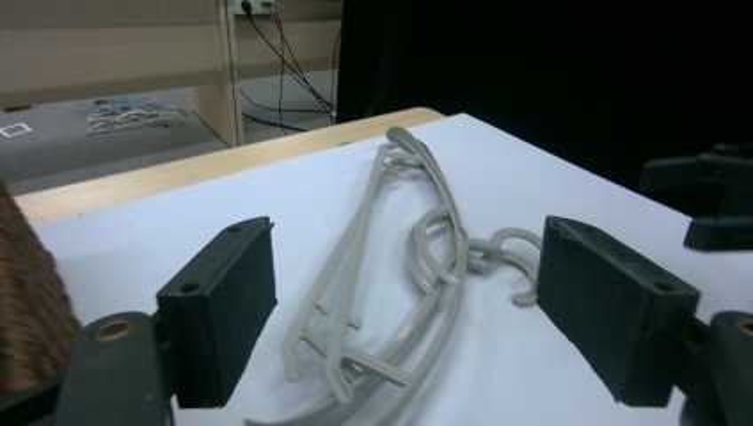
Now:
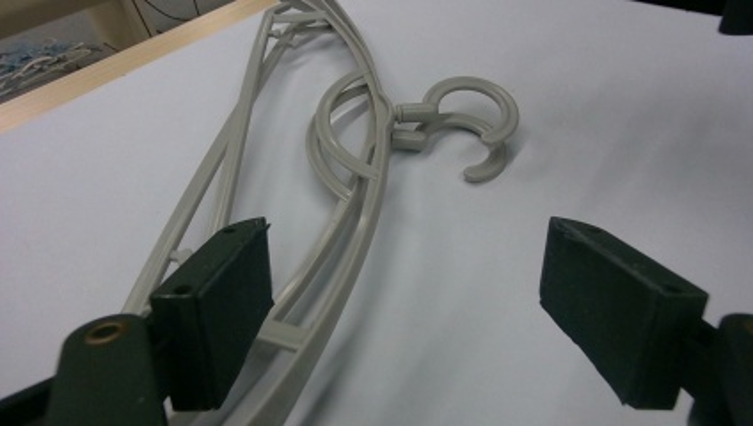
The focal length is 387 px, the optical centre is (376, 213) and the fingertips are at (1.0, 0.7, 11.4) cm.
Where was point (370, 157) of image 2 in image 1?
[450, 268]
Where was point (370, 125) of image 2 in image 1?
[450, 246]
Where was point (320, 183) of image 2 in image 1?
[411, 279]
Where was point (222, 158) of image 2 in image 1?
[351, 244]
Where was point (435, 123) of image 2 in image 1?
[495, 256]
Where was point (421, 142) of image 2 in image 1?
[484, 267]
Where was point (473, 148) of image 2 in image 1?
[520, 280]
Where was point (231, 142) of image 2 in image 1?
[357, 232]
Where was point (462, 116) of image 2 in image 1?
[515, 255]
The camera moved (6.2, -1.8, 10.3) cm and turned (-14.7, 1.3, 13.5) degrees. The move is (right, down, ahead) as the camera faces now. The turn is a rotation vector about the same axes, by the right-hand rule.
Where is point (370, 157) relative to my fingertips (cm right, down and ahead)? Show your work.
In image 1: (450, 268)
Lens distortion: small
Corrected for the turn = (450, 268) rotated by (14.7, -1.3, -13.5) degrees = (440, 151)
Shift in x = 440 − 370 = 70 px
Pixels from centre = 440 − 376 = 64 px
Depth = (focal length × move right − pixels from centre × move ahead) / shift = (387 × 6.2 − 64 × 10.3) / 70 = (2399.4 − 659.2) / 70 = 1740.2 / 70 = 24.9 cm
Right of the camera = (x − centre x) × depth / focal length = (370 − 376) × 24.9 / 387 = -0.4 cm
Down from the camera = (y − centre y) × depth / focal length = (157 − 213) × 24.9 / 387 = -3.6 cm
Offset = (right, down, depth) − fingertips = (-0.4, -3.6, 24.9) − (1.0, 0.7, 11.4) = (-1.4, -4.3, 13.5) cm
Would the fingertips close on that exact spot? no
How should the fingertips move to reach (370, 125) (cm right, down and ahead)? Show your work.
In image 1: (450, 246)
Lens distortion: small
Corrected for the turn = (450, 246) rotated by (14.7, -1.3, -13.5) degrees = (436, 129)
Shift in x = 436 − 370 = 66 px
Pixels from centre = 436 − 376 = 60 px
Depth = (focal length × move right − pixels from centre × move ahead) / shift = (387 × 6.2 − 60 × 10.3) / 66 = (2399.4 − 618) / 66 = 1781.4 / 66 = 27.0 cm
Right of the camera = (x − centre x) × depth / focal length = (370 − 376) × 27.0 / 387 = -0.4 cm
Down from the camera = (y − centre y) × depth / focal length = (125 − 213) × 27.0 / 387 = -6.1 cm
Offset = (right, down, depth) − fingertips = (-0.4, -6.1, 27.0) − (1.0, 0.7, 11.4) = (-1.4, -6.8, 15.6) cm
Would the fingertips close on that exact spot? no
